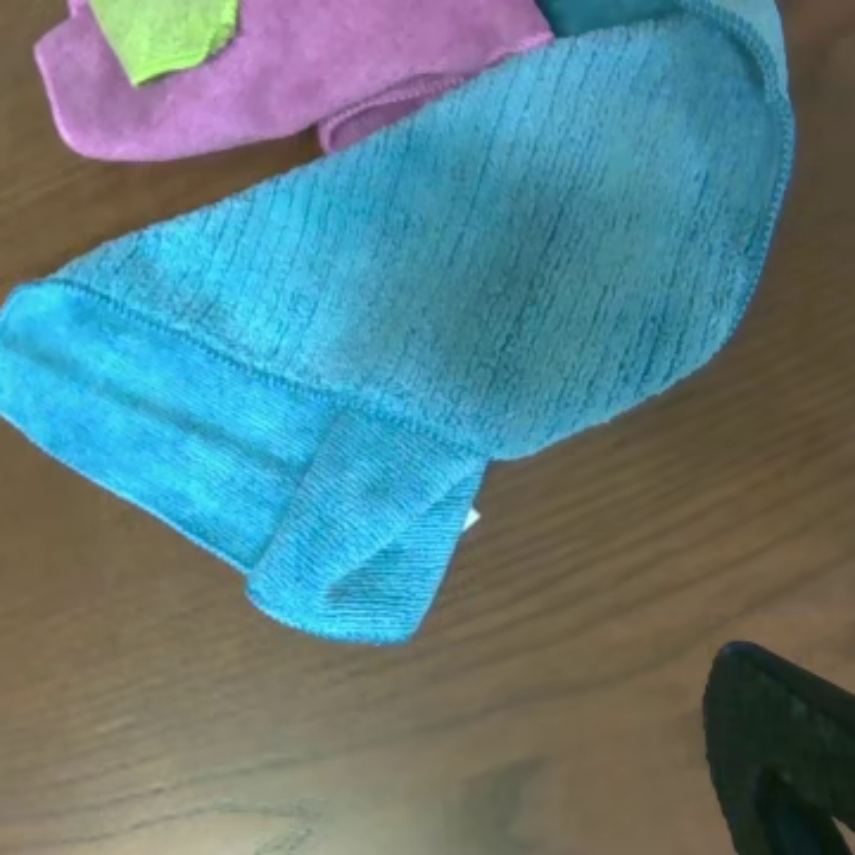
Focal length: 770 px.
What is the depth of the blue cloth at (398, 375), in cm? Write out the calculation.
Physical span ≈ 24.1 cm
Edge pixels: (129, 498), (780, 203)
Span in the image = sqrt((780 - 129)^2 + (498 - 203)^2) = 715 px
Distance from the camera = focal length * physical span / span in the image = 770 * 24.1 / 715 = 26.0 cm
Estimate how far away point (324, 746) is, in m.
0.255
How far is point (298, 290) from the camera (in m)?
0.278
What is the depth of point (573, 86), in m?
0.254
